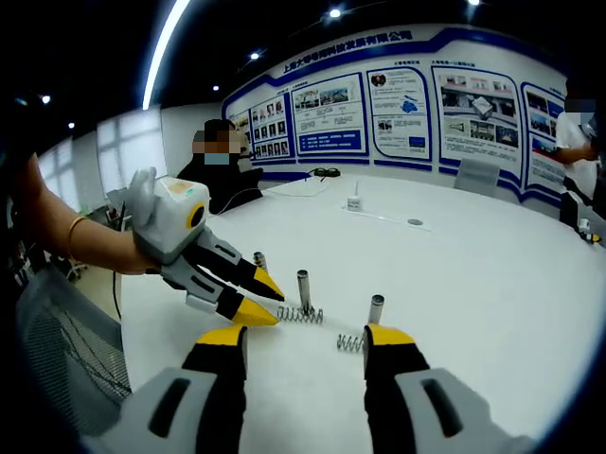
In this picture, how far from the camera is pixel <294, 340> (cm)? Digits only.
18.8

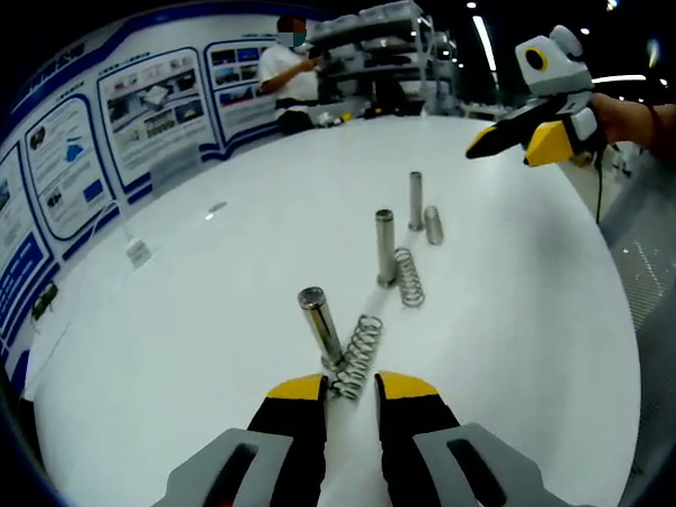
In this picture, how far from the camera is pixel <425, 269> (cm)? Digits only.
18.2

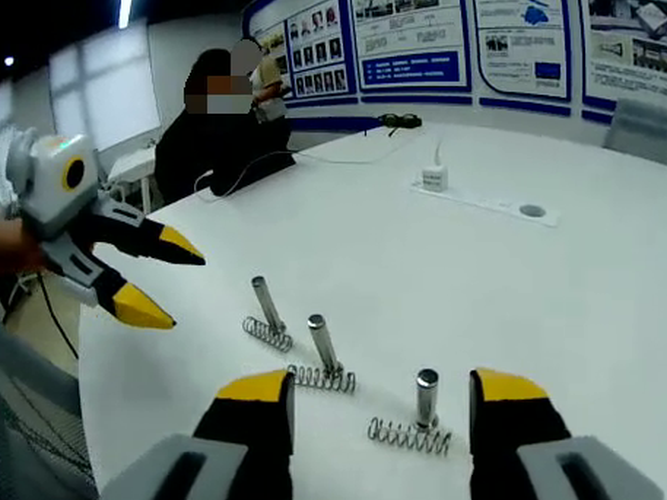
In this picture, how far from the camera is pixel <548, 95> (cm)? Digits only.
145.0

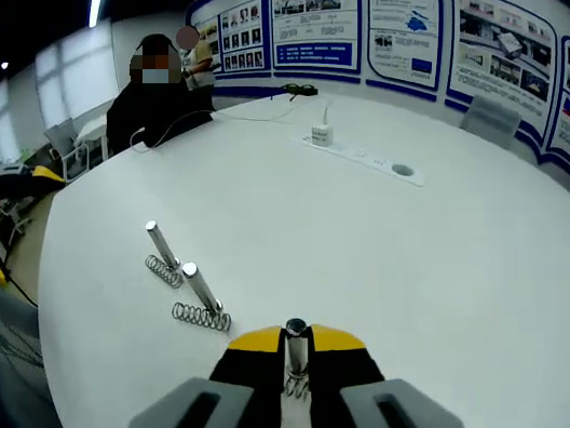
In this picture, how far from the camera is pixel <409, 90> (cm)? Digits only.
157.2

